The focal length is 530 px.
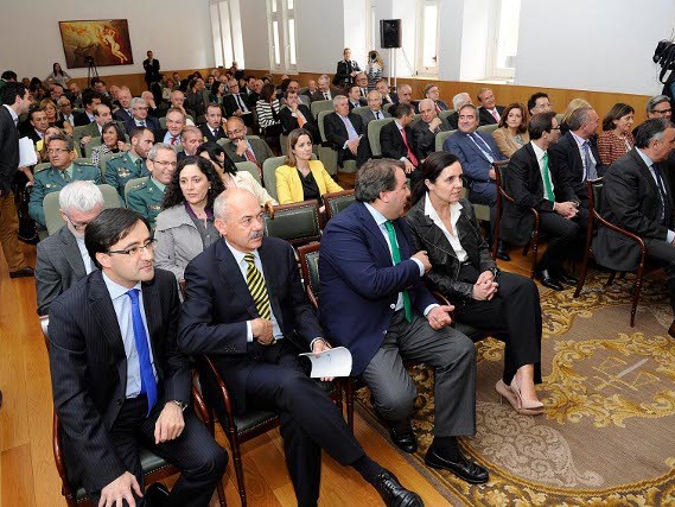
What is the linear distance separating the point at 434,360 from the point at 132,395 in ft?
4.55

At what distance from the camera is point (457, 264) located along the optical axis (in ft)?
9.90

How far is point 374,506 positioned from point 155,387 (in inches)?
43.5

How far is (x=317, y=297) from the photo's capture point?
293 centimetres

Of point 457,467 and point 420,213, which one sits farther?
point 420,213

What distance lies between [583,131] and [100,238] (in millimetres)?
4228

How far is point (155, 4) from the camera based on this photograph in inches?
717

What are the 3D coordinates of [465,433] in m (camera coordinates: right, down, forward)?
(0.60, 0.84, 2.49)

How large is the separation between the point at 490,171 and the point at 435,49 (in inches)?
265

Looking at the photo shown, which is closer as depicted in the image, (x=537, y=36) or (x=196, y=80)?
(x=537, y=36)

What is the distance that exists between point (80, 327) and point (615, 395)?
2.87 meters

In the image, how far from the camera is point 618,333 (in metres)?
3.78

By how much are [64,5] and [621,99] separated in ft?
55.3

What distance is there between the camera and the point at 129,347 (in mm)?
2052

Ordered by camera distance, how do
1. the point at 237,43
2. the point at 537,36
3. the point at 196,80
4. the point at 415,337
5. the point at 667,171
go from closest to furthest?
the point at 415,337 → the point at 667,171 → the point at 537,36 → the point at 196,80 → the point at 237,43

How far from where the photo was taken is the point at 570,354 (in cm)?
354

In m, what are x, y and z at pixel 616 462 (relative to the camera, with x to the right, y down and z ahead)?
(1.35, 1.01, 2.61)

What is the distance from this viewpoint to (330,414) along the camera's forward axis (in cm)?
215

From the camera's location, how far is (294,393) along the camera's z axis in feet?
7.05

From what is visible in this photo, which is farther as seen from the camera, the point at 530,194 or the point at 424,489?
the point at 530,194

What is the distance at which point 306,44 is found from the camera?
45.2 feet

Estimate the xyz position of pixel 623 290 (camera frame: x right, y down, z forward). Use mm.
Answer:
(2330, 300, 4405)

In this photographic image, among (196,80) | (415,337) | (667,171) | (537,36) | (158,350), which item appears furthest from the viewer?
(196,80)
